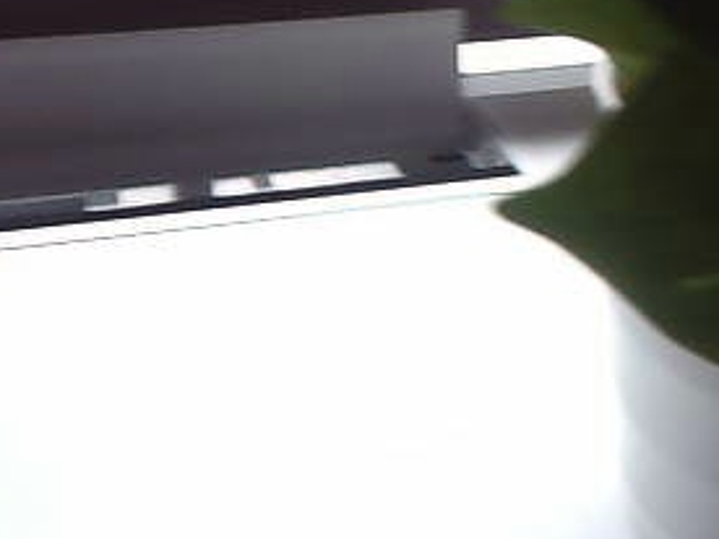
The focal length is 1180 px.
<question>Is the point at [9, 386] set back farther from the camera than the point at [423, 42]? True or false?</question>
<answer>False.</answer>
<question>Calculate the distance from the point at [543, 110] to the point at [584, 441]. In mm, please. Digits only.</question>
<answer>289</answer>
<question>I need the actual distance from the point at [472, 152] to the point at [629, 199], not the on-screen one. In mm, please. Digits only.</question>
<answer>411</answer>
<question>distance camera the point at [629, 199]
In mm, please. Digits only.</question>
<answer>179</answer>
